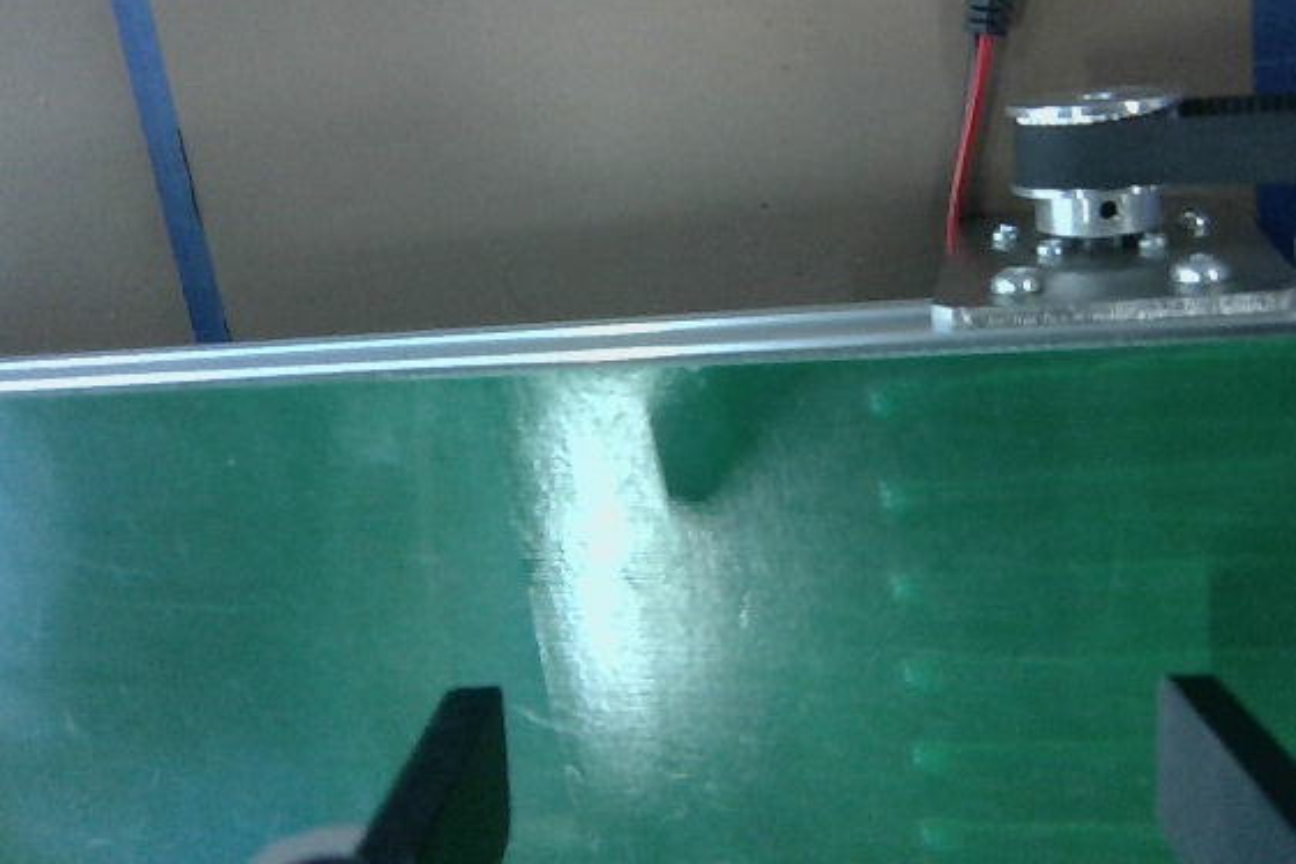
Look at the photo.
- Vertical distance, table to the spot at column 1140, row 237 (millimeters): 38
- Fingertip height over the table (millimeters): 77
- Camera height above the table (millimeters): 214
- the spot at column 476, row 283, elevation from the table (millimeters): 0
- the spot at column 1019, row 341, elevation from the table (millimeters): 70
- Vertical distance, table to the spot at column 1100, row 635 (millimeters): 69
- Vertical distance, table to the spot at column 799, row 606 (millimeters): 70
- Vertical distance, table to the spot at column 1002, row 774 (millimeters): 69
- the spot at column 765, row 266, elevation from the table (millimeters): 0
